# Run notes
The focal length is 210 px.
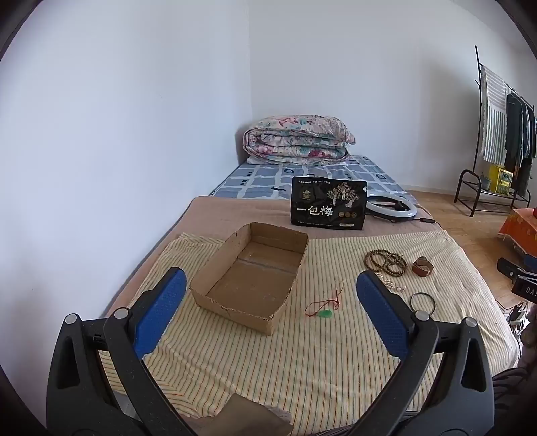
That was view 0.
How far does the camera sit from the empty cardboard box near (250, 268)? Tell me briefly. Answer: Maybe 46.7 centimeters.
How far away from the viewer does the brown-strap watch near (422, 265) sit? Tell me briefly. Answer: Roughly 42.8 centimeters from the viewpoint.
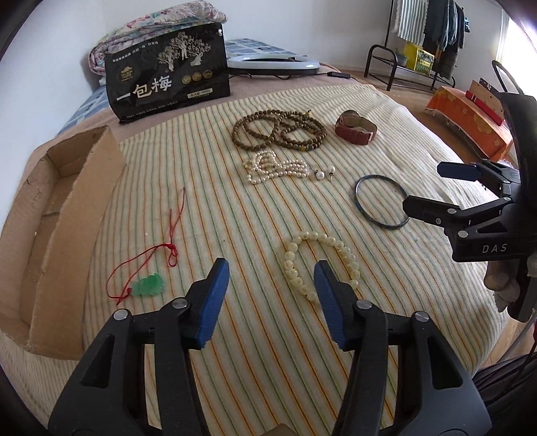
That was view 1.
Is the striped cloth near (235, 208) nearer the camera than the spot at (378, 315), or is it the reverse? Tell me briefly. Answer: Closer: the spot at (378, 315)
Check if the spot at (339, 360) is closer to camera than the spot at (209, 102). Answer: Yep.
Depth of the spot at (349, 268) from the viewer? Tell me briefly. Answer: 15.0 centimeters or so.
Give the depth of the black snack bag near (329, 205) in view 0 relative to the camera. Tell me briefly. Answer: Approximately 61.2 centimeters.
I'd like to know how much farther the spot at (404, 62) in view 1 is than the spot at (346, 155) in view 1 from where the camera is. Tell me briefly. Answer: By about 98.7 centimeters.
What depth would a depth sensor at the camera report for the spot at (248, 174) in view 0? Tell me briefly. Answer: It's roughly 119.5 centimeters from the lens.
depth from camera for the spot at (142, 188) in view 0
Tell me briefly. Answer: Estimated at 49.9 centimeters.
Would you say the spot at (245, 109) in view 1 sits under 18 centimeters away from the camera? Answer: Nope.
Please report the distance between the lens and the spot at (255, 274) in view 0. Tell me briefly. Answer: I'd say 44.9 centimeters.
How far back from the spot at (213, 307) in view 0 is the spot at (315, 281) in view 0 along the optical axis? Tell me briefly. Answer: Just about 9.9 centimeters.
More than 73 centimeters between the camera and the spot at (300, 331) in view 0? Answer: Nope.
